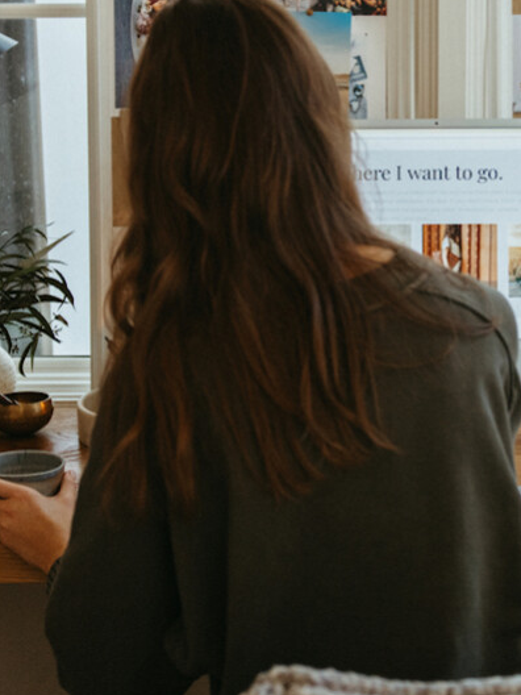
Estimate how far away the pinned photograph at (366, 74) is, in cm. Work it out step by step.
Endpoints: (368, 15), (367, 118)
Physical size ≈ 16.7 cm
Size in pixels = √((368 − 367)² + (118 − 15)²) = 103 px
Focal length ≈ 980 px
Depth = focal length × physical size ÷ size in pixels = 980 × 16.7 ÷ 103 = 158.9 cm
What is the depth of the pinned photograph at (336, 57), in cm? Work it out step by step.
Endpoints: (294, 12), (347, 107)
Physical size ≈ 17.6 cm
Size in pixels = √((347 − 294)² + (107 − 12)²) = 109 px
Depth = focal length × physical size ÷ size in pixels = 980 × 17.6 ÷ 109 = 158.2 cm
